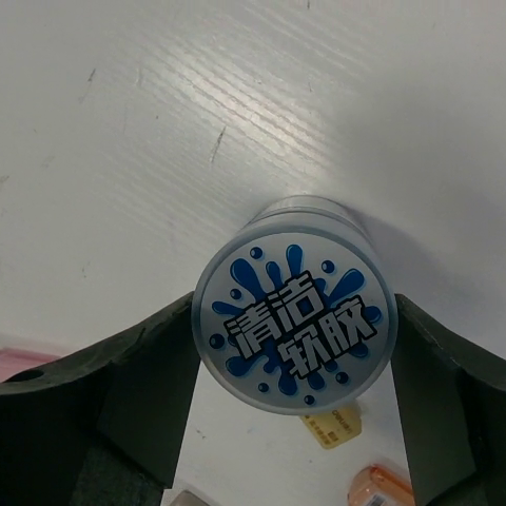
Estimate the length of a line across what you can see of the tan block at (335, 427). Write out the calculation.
True span ≈ 2.4 cm
Endpoints: (312, 433), (360, 421)
Span in pixels = √((360 - 312)² + (433 - 421)²) = 49 px
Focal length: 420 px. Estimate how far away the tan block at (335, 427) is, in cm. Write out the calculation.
Distance = focal length × true span / span in pixels = 420 × 2.4 / 49 = 20.6 cm
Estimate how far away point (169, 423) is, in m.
0.11
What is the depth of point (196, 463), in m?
0.23
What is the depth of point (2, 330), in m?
0.22
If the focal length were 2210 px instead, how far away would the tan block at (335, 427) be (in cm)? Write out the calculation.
Distance = focal length × true span / span in pixels = 2210 × 2.4 / 49 = 108.2 cm
